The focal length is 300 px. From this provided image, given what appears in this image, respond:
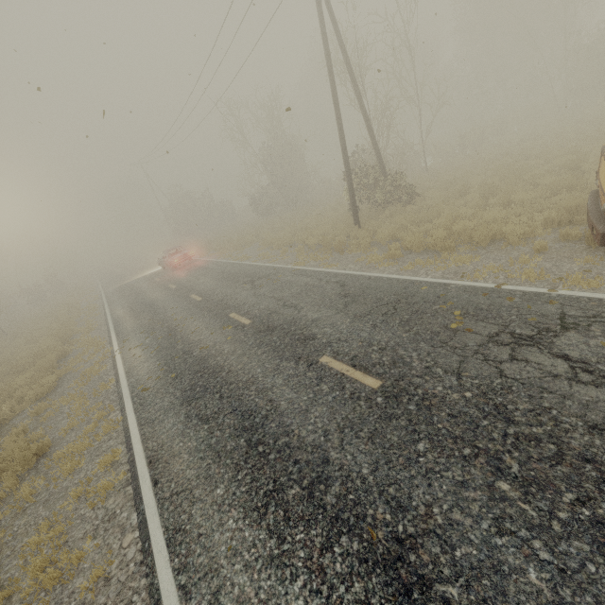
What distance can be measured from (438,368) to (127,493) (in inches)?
217

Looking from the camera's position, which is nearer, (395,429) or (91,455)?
(395,429)

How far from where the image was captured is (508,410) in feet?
12.2

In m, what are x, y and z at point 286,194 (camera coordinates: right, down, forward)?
(-1.57, -10.86, 30.36)

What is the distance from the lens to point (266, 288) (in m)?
11.2

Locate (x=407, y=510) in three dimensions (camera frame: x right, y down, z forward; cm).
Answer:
(110, 217, 315)

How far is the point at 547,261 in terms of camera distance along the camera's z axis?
22.2 feet

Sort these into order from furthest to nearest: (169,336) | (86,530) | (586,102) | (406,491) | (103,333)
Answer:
(586,102) > (103,333) > (169,336) > (86,530) > (406,491)

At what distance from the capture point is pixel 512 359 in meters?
4.38

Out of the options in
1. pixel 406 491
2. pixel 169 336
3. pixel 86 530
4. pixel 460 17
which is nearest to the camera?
pixel 406 491

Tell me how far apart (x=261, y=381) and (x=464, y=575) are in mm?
4239

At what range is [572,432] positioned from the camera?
128 inches

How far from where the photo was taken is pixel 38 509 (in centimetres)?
556

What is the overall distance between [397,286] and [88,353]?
1296cm

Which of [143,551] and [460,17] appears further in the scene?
[460,17]

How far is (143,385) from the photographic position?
315 inches

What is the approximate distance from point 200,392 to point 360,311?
406cm

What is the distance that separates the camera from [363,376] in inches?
203

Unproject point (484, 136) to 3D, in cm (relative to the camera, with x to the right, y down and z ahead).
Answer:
(1405, -1281, 2336)

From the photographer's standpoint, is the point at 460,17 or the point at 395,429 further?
the point at 460,17
